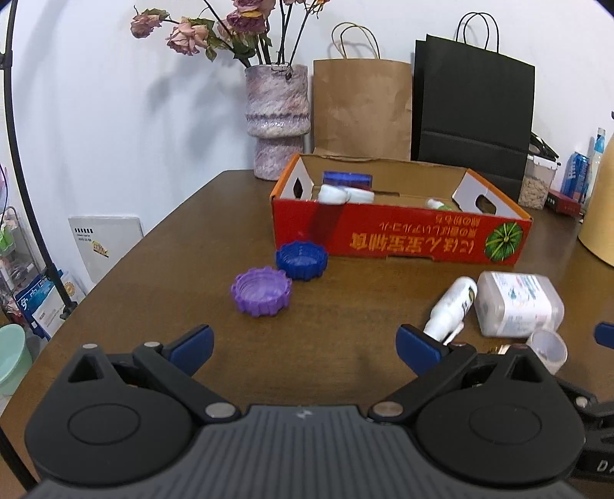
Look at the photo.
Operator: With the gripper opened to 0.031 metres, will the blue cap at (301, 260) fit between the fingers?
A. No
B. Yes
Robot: A. No
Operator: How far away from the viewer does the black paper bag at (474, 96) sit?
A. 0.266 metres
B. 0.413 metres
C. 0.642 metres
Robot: B. 0.413 metres
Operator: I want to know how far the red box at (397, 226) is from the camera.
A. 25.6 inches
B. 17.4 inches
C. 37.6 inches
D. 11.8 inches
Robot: D. 11.8 inches
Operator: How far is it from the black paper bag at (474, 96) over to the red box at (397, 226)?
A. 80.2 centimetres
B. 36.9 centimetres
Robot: B. 36.9 centimetres
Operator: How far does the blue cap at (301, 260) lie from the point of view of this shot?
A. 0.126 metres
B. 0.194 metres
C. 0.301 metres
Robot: C. 0.301 metres
